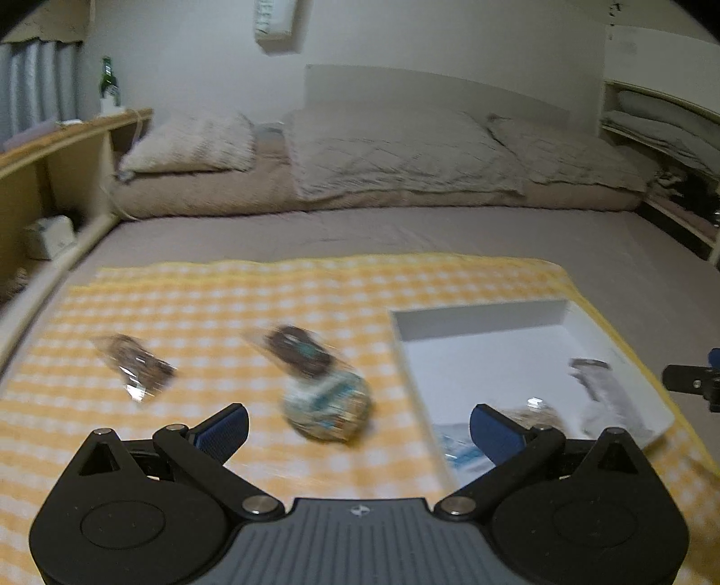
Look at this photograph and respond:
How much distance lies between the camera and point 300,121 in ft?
2.89

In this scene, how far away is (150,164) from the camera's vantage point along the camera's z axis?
68.2cm

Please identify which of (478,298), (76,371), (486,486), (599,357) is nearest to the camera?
(486,486)

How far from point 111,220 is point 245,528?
98.2cm

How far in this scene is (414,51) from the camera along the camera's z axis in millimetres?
893

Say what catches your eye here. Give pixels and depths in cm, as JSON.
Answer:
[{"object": "dark packet", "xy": [297, 349], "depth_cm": 41.6}]

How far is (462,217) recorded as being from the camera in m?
0.84

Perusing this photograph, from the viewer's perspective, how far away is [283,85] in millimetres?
912

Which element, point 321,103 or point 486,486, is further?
point 321,103

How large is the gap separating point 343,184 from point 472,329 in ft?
1.80

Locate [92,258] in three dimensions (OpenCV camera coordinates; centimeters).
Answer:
(-60.6, -15.7, 57.3)

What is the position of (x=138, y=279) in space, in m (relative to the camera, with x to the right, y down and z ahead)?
(-0.408, -0.090, 0.520)

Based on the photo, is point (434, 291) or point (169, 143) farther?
point (169, 143)

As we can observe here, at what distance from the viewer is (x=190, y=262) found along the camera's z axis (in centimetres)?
58.7

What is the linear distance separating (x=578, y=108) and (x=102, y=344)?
1.89 meters

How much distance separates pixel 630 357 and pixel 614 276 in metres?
0.32

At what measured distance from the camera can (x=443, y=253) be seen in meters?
0.66

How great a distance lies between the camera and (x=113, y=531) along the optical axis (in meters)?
0.04
